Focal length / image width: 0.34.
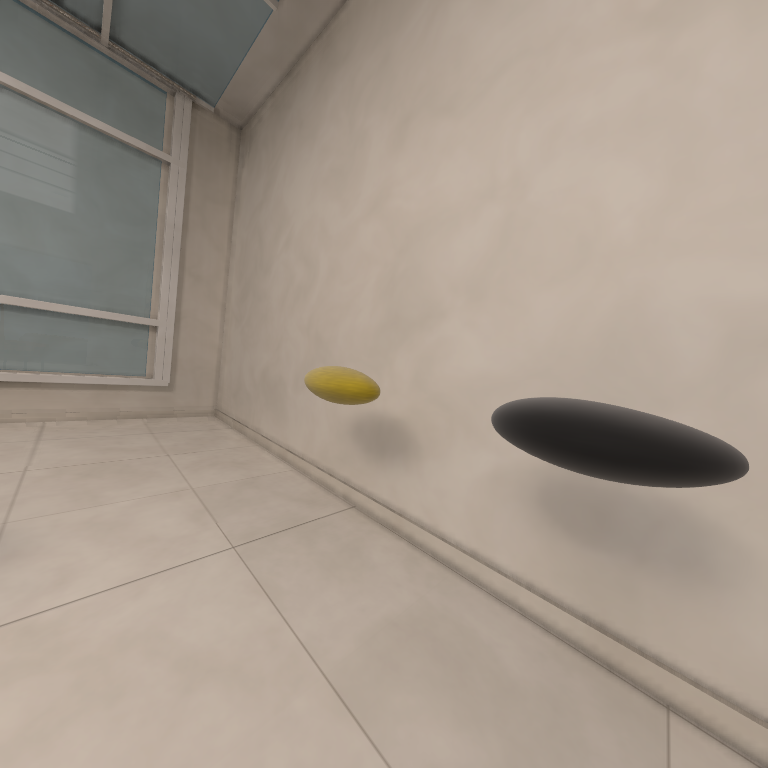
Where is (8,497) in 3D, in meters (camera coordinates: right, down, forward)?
(-1.612, 0.487, 1.264)

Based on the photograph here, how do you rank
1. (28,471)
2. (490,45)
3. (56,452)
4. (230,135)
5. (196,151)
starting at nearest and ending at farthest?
(490,45) → (28,471) → (56,452) → (196,151) → (230,135)

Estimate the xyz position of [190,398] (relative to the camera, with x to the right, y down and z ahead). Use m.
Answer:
(-1.986, 0.149, 3.022)

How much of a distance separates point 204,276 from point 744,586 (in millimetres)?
3827

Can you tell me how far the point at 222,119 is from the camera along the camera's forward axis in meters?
2.917

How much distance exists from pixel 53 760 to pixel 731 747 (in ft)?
4.483

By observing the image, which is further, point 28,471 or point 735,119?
point 28,471

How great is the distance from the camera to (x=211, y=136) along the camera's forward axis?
2870mm

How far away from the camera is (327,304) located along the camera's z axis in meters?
1.850

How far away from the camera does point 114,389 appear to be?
2598 millimetres

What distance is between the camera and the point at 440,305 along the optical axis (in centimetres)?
126.8

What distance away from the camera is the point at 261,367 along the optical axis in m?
2.472

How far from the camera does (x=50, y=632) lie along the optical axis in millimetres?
726

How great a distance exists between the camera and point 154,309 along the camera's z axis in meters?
2.725

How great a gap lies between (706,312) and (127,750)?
153.3cm

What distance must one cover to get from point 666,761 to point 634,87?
1.662m

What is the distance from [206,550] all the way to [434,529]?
88.1 cm

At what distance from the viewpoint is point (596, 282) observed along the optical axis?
0.887 meters

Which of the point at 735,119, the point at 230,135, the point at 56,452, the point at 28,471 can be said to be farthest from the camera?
the point at 230,135

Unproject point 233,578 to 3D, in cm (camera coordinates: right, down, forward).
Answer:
(-49.5, 63.9, 96.7)

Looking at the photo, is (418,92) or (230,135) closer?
(418,92)

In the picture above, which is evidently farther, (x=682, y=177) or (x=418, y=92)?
(x=418, y=92)

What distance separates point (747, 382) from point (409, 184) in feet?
4.617
